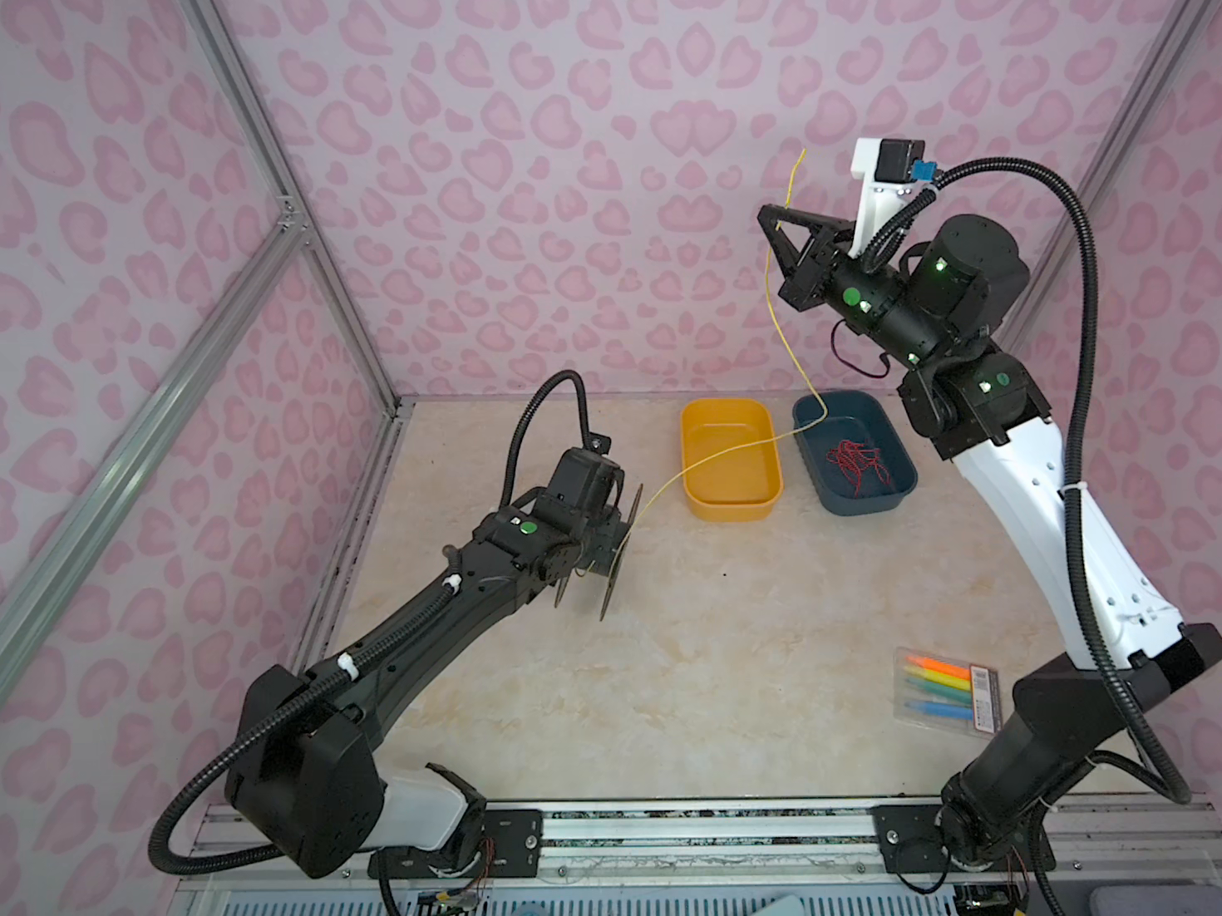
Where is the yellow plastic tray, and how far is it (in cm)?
(730, 456), 78.2 cm
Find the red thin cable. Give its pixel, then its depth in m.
(852, 458), 1.077 m
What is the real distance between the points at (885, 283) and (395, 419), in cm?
100.9
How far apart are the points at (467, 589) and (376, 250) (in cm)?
73.5
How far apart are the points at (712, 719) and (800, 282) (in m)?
0.599
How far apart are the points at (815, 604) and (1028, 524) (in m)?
0.520
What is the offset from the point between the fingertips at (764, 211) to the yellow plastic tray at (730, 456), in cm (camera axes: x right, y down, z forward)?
-0.8, 23.3, 19.7
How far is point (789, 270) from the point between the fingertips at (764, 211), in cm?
6.6
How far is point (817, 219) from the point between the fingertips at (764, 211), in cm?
6.7
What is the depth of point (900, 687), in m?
0.869
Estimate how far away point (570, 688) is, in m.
0.874
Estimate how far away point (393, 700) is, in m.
0.454
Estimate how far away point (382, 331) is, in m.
1.146
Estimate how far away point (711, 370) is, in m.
1.228
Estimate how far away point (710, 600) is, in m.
0.959
